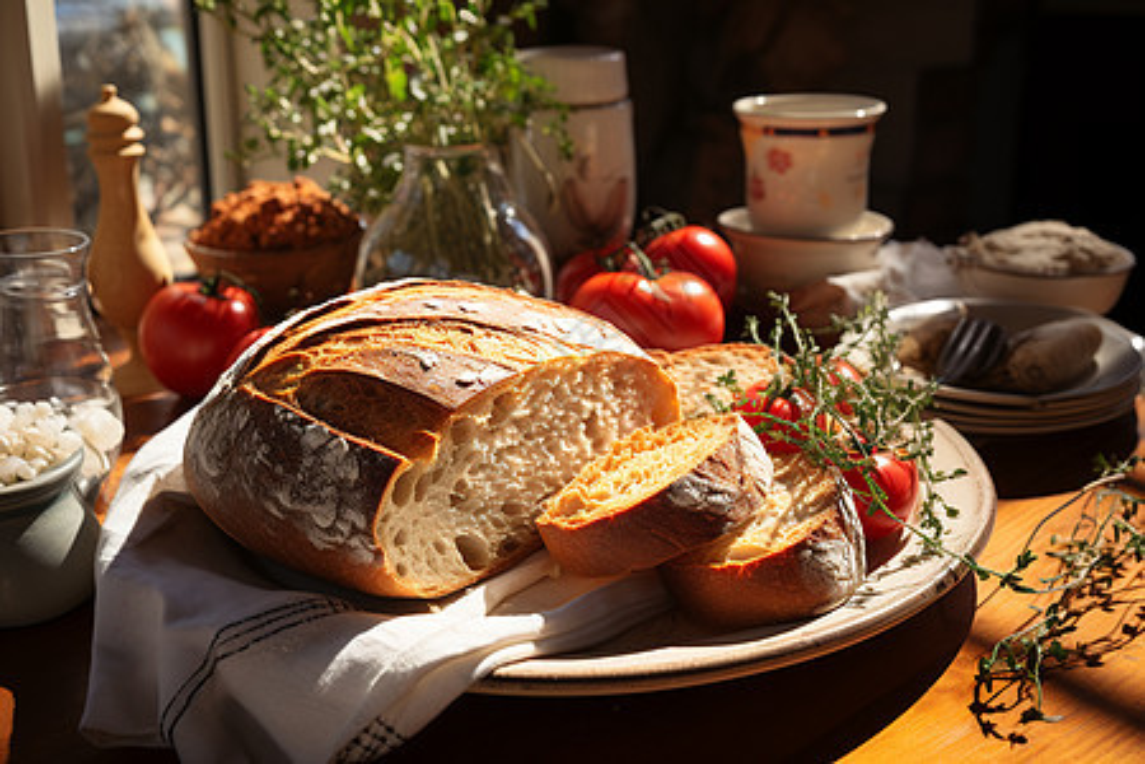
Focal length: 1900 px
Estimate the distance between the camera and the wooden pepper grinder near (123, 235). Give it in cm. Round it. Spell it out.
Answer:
One hundred centimetres
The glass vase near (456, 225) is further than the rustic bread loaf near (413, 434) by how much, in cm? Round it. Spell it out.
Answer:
Twenty-seven centimetres
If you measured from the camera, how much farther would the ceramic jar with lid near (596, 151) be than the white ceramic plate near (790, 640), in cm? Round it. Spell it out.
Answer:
Forty-one centimetres
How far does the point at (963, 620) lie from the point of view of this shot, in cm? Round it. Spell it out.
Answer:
Seventy-five centimetres
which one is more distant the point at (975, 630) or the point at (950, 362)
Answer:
The point at (950, 362)
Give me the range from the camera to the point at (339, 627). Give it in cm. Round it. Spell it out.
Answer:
Sixty-eight centimetres
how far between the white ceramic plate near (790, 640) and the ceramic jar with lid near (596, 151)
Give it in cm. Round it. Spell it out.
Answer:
Forty-seven centimetres
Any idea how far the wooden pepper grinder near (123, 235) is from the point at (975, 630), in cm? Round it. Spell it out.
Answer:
Fifty centimetres
